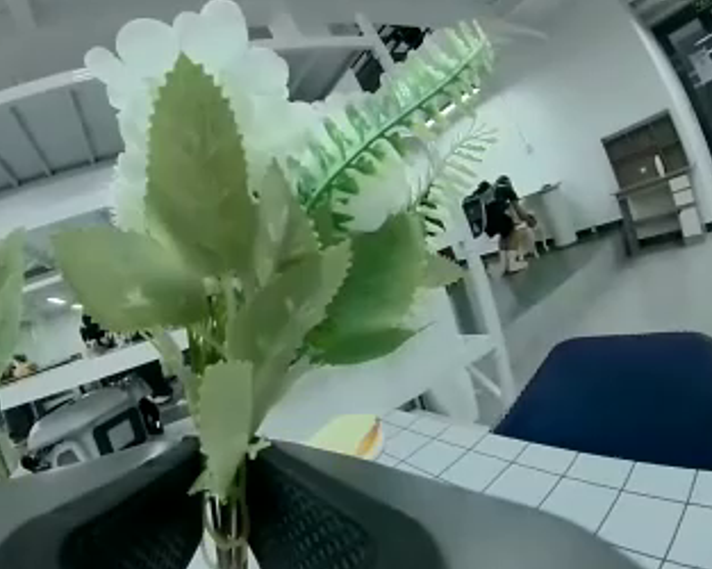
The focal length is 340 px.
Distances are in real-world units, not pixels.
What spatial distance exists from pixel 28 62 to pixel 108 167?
0.888 metres

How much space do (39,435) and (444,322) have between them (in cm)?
186.9

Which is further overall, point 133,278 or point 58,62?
point 58,62

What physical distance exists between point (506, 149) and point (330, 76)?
3.873 m

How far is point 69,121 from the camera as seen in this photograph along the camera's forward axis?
2.736ft

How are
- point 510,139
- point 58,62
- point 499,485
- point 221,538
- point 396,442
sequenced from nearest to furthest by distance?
point 221,538 < point 499,485 < point 396,442 < point 58,62 < point 510,139

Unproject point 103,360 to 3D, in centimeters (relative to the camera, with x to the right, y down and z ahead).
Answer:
(-58.4, 19.6, 65.7)

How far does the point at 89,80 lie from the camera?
701 mm

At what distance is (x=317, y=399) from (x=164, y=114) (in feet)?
4.098

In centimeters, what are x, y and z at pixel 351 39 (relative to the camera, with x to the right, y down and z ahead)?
(4.4, -96.5, 123.3)

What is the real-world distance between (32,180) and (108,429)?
1.139 meters

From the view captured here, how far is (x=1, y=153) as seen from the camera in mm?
738

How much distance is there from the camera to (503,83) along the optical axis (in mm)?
4188

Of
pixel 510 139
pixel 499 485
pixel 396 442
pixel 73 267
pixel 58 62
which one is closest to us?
pixel 73 267

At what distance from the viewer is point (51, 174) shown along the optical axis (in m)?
1.046

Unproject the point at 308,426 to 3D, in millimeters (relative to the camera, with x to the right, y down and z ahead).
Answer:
(-124, 426, 997)

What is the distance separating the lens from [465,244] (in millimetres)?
1364

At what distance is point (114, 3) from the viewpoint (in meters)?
1.175

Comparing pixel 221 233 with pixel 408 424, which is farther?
pixel 408 424

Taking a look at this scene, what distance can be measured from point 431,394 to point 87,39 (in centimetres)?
260.9

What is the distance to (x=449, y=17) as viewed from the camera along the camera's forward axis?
2.582m

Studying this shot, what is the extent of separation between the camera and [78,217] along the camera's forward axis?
0.677 m

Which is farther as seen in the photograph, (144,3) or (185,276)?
(144,3)
